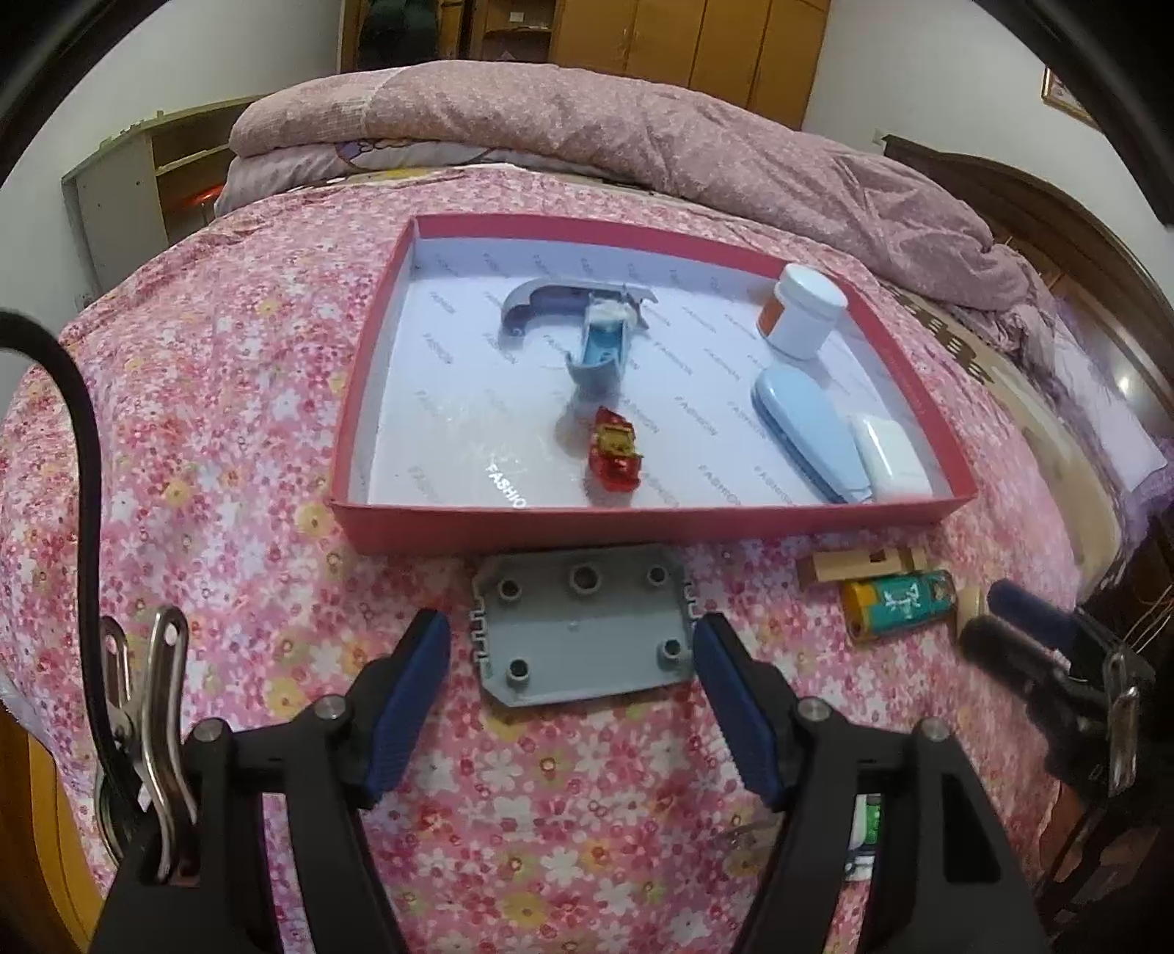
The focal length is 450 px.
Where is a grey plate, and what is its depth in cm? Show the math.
Position in the image: (588, 632)
Opposite edges: (574, 549), (591, 700)
Size in the image = sqrt((591 - 574)^2 + (700 - 549)^2) = 152 px
Physical size: about 4.5 cm
Depth = focal length * physical size / size in the image = 450 * 4.5 / 152 = 13.3 cm
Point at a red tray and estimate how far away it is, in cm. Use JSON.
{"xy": [646, 525], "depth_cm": 12.7}
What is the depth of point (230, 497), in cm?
13.2
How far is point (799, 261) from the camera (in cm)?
41.8
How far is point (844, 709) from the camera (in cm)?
13.1
